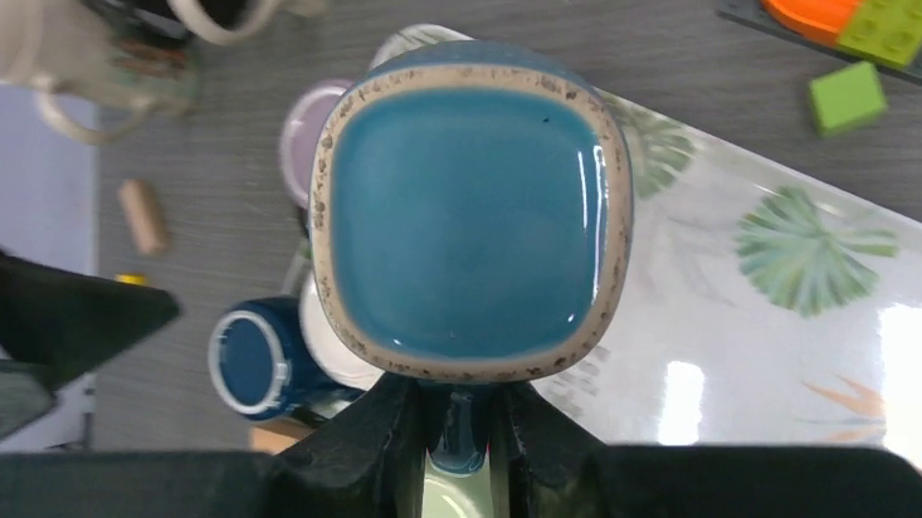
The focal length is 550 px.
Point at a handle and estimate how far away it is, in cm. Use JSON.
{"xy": [250, 29], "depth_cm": 37.2}
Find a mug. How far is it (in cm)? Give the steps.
Position in the image: (469, 255)
Opposite edges: (365, 78), (577, 360)
Apparent size = √((577 - 365)² + (360 - 78)²) = 353 px
Physical size ≈ 5.5 cm
Distance from the camera = focal length · physical size / apparent size = 550 · 5.5 / 353 = 8.6 cm
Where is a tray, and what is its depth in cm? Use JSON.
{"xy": [810, 327], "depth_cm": 28.5}
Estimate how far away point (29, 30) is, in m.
0.389
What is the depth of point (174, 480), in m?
0.033
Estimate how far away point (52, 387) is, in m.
0.153
